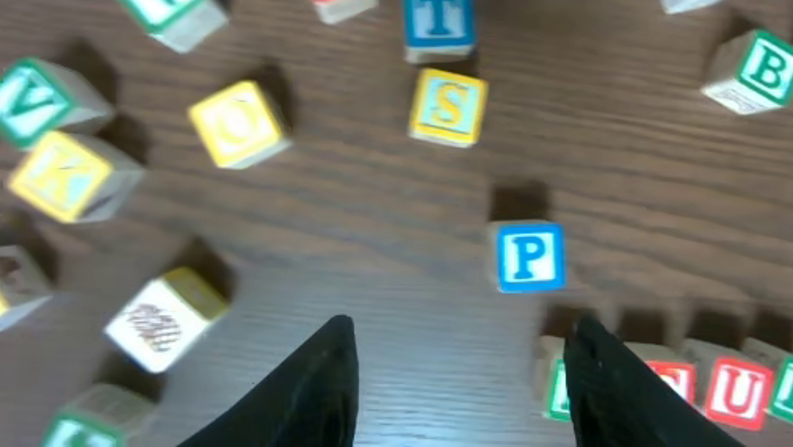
- Gripper needs to go left or right to reach the green cube at (174, 8)?
- Left
- Tell me whether the plain yellowish cube at (76, 178) is left or right of the end effector.
- Left
- Would moving the gripper 10 cm in its pointing direction leave it still before the green cube at (174, 8)? Reply YES or NO.
- YES
- How far to go forward till I'm level with the plain yellowish cube at (76, 178)? A rough figure will do.
- 12 cm
